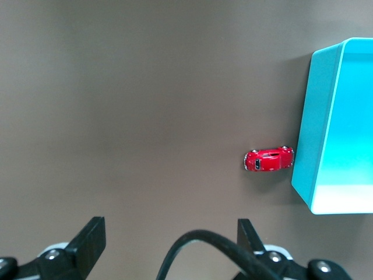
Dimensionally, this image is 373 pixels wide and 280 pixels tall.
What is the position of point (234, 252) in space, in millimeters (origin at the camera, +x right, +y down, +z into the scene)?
(19, 45, 89)

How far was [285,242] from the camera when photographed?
1.604 feet

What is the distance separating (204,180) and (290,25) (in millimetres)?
311

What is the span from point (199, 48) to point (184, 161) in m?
0.203

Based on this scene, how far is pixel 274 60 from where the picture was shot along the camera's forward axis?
384 millimetres

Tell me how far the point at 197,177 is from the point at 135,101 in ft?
0.603

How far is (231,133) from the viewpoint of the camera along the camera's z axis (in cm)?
41.8

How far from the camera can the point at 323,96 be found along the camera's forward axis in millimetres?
338

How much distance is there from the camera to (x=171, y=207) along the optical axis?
17.90 inches

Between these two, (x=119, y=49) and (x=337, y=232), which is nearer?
(x=119, y=49)

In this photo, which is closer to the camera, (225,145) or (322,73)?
(322,73)

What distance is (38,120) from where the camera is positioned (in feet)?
1.284

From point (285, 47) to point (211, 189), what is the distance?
0.947 feet

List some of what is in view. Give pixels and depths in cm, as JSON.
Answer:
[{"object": "tiny glossy red beetle toy", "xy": [268, 160], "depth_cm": 38.5}, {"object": "turquoise-blue open-top box", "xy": [318, 131], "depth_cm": 35.1}]

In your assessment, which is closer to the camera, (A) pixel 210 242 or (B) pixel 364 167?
(A) pixel 210 242

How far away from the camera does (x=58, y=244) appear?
459 mm

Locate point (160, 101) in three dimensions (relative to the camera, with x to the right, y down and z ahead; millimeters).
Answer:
(-48, -69, 393)

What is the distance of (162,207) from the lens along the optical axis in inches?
17.84
